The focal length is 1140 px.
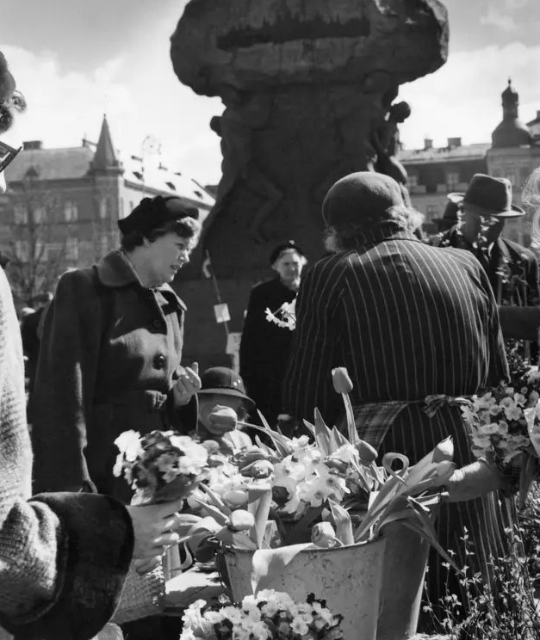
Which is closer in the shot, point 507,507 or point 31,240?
point 507,507

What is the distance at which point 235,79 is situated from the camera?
9.67 meters

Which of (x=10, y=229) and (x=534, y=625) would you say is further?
(x=10, y=229)

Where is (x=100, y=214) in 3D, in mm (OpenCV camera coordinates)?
(-11131, -6925, 74888)

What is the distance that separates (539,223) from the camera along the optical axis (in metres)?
2.70

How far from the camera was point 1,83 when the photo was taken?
185 centimetres

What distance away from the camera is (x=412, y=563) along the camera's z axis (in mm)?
2552

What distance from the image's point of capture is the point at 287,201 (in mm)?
9630

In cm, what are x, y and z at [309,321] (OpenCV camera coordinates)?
(11, 0, 328)

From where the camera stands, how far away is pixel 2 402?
1.65 metres

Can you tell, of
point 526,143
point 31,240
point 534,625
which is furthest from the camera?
point 526,143

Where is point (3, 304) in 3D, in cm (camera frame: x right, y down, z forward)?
(-39, -2, 166)

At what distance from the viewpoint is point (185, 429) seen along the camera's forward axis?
4714 mm

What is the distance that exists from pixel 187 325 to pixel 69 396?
5.48 metres

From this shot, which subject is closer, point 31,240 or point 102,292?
point 102,292

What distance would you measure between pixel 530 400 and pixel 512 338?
10.8ft

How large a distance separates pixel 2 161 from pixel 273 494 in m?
0.85

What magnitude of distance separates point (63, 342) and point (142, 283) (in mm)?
425

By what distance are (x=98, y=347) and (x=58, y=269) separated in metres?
45.8

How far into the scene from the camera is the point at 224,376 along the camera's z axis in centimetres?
633

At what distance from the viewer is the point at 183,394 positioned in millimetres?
4552

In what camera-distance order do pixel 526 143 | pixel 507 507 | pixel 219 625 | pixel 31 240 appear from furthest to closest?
1. pixel 526 143
2. pixel 31 240
3. pixel 507 507
4. pixel 219 625

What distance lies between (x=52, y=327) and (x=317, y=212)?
5558 mm
